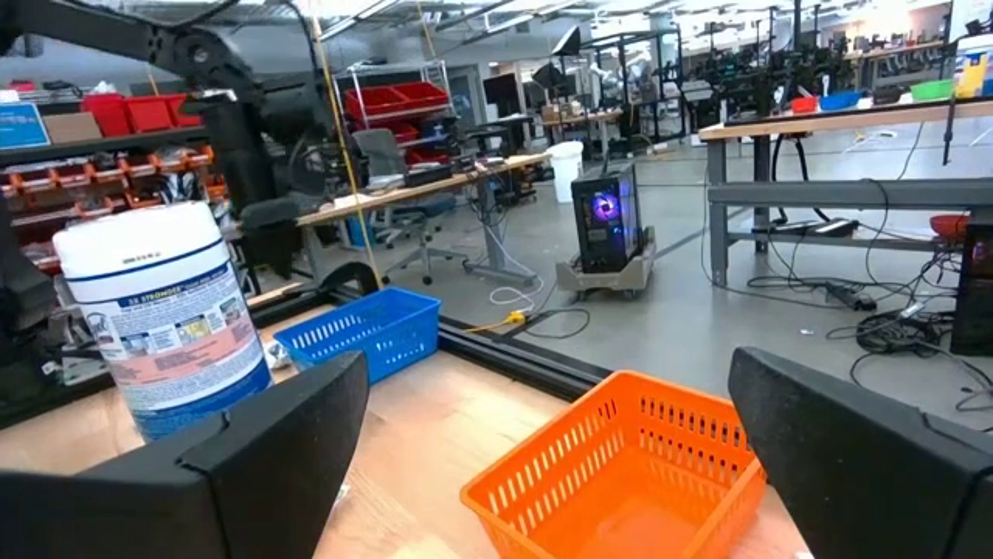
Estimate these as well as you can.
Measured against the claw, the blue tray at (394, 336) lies left.
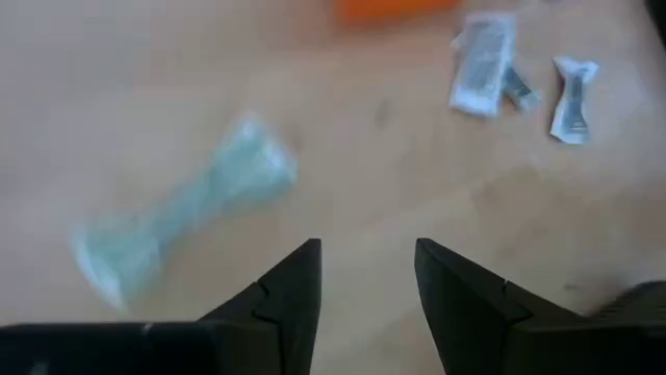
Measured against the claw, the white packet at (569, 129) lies right.
